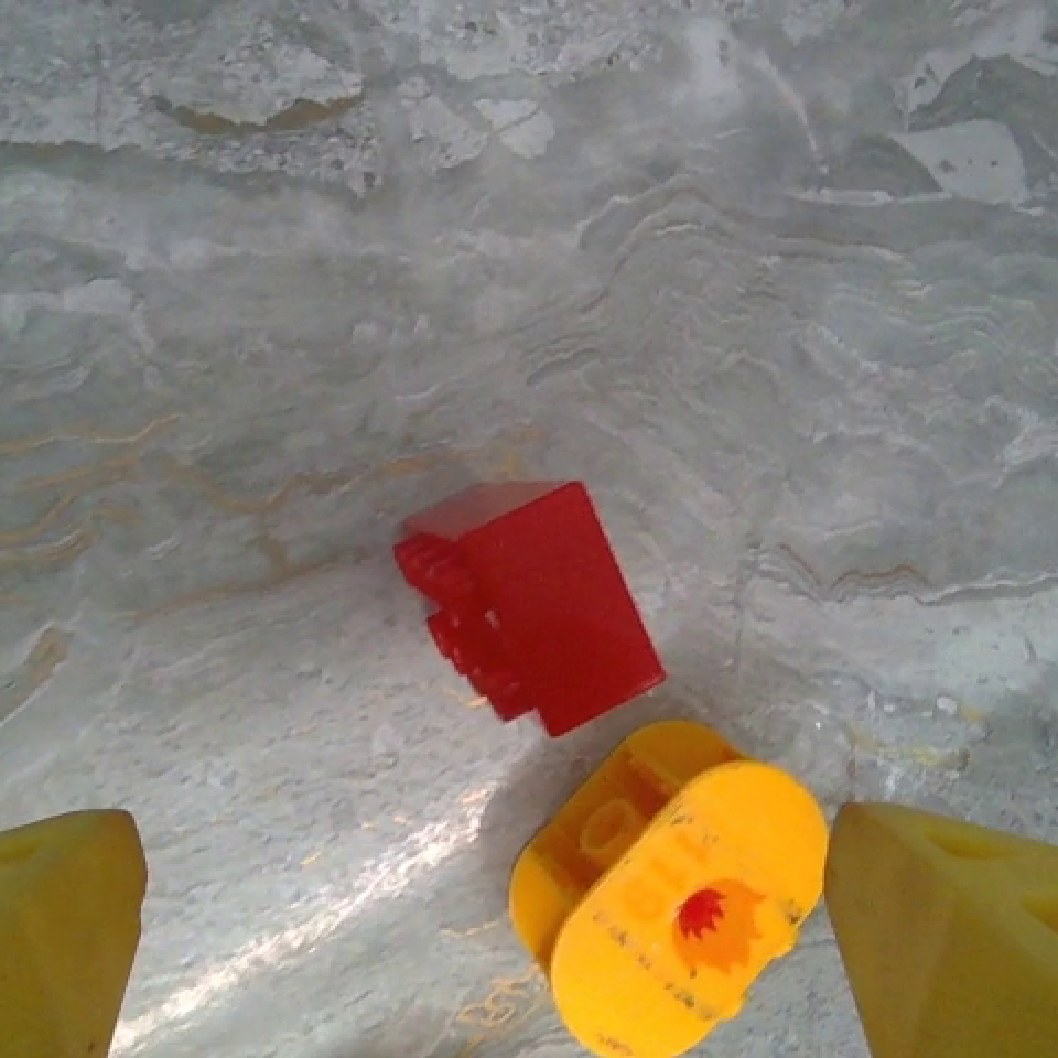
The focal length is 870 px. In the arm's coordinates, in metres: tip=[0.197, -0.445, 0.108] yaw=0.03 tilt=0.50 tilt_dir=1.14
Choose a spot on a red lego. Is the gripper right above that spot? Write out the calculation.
Red lego: pixel (534, 618)
Where the gripper would land: (381, 701)
Offset right in the image ≈ 0.014 m
Offset up in the image ≈ 0.023 m
Image right, in the arm's axes = (cos(yaw), sin(yaw)) = (cos(0.03), sin(0.03)) = (1.000, 0.030)
Image up, in the arm's axes = (-sin(yaw), cos(yaw)) = (-0.030, 1.000)
Move = offset right × image right + offset up × image up = 0.014 × (1.000, 0.030) + 0.023 × (-0.030, 1.000) = (0.013, 0.023) m
Goal = tip + move = (0.197, -0.445) + (0.013, 0.023) = (0.210, -0.422) m
Distance to move = √(0.013² + 0.023²) = 0.026 m
Lined up (within 0.02 m)? 0.026 ≥ 0.02, so no
